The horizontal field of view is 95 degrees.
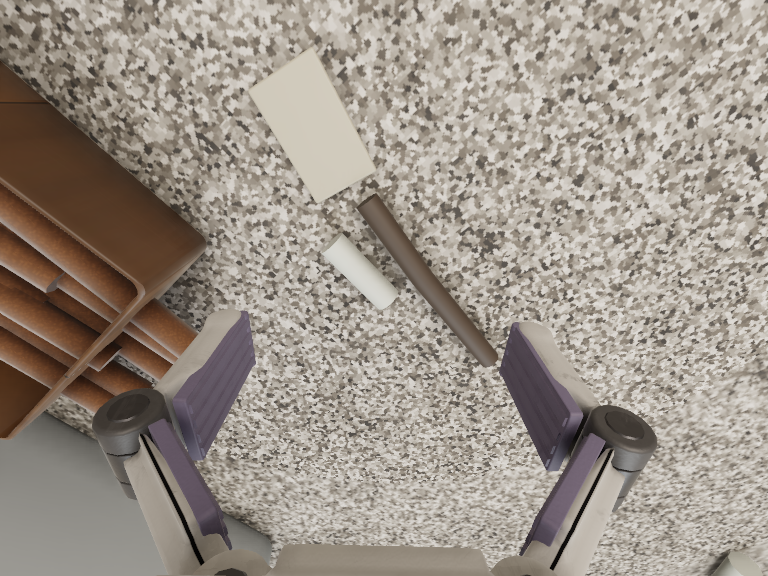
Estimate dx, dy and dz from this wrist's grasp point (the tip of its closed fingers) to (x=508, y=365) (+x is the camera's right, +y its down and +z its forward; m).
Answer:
(0.048, 0.008, -0.004)

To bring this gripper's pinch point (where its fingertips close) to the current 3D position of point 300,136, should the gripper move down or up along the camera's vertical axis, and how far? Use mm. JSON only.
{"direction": "up", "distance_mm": 131}

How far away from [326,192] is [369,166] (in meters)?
0.039

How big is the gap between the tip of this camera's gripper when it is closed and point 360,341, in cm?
21.4

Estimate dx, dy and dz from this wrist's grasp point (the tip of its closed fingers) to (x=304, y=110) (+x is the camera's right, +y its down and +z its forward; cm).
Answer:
(-5.5, -14.7, 11.4)

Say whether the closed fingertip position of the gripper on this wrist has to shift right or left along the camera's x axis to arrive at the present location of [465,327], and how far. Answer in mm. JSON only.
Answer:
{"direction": "right", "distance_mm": 74}

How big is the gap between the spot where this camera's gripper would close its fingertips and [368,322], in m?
0.201

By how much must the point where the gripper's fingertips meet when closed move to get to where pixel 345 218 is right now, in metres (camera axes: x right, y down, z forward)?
(-0.030, -0.078, 0.154)

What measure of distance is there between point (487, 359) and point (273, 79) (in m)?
0.286

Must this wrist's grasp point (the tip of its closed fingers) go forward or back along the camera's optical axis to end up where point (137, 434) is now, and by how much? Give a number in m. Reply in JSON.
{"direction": "back", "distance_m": 0.054}

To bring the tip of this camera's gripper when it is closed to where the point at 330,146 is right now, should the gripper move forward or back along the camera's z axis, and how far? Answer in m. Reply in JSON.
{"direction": "forward", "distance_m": 0.124}

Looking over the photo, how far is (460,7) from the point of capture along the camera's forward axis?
224mm

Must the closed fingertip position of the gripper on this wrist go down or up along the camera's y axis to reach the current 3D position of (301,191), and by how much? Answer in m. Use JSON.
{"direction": "up", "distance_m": 0.097}

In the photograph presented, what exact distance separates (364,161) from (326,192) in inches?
1.50

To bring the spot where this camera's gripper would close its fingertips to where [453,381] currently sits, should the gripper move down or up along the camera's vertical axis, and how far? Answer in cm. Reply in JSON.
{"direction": "down", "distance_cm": 7.8}

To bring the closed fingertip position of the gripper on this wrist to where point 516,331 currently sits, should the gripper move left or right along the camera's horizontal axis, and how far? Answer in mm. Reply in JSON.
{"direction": "right", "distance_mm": 49}

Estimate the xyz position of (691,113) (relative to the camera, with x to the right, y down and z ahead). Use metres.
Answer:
(0.219, -0.124, 0.249)

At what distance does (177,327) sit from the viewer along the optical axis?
0.278 m

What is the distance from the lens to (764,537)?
1.602 feet

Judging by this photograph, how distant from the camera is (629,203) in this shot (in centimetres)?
27.9
